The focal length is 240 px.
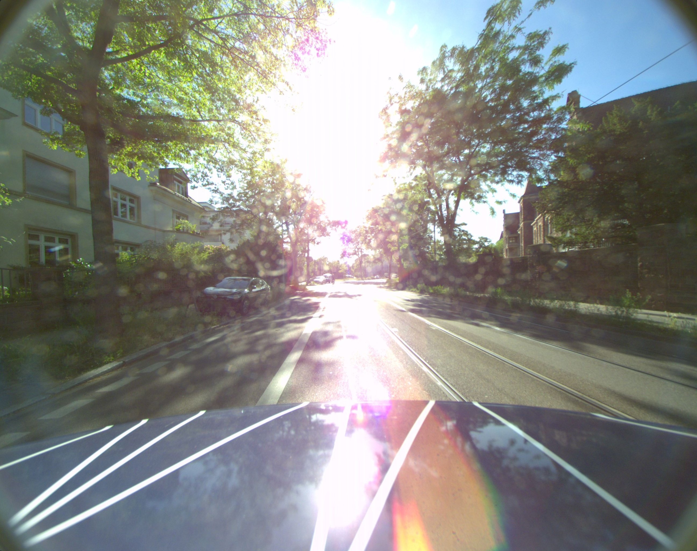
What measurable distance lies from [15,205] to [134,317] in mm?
10343

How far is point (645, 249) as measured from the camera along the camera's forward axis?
8170mm

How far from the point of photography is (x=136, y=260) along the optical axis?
413 inches

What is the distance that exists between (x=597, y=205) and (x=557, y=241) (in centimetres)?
568

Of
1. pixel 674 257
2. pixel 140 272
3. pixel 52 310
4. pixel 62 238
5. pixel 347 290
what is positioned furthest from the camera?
pixel 347 290

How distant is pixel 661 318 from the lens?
738 centimetres

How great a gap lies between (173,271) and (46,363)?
1056 cm

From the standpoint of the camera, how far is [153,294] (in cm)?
1085

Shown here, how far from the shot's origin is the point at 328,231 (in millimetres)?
39050

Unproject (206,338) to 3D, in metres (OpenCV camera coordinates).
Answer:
(-4.22, 1.77, 7.20)

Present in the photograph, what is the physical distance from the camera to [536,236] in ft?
165

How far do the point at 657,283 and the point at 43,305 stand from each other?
60.7ft

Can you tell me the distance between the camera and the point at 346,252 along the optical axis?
72.5m

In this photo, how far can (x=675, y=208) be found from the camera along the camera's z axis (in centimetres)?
1138

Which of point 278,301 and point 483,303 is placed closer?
point 483,303

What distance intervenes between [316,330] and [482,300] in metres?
8.75

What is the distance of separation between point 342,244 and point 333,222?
116 feet

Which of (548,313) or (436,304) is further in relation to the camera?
(436,304)

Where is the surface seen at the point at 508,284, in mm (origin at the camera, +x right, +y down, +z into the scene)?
(9702, 369, 14937)

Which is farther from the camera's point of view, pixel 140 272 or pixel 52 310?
pixel 140 272

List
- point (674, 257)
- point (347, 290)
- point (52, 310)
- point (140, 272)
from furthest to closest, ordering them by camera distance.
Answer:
point (347, 290)
point (140, 272)
point (674, 257)
point (52, 310)

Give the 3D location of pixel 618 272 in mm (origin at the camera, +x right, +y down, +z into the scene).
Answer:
(9973, -214, 9093)

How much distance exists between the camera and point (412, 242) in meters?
42.2
